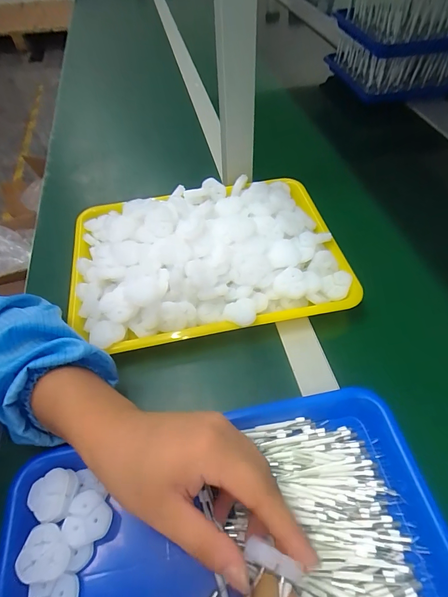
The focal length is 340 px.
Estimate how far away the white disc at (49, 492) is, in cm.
28.0
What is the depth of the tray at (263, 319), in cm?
42.5
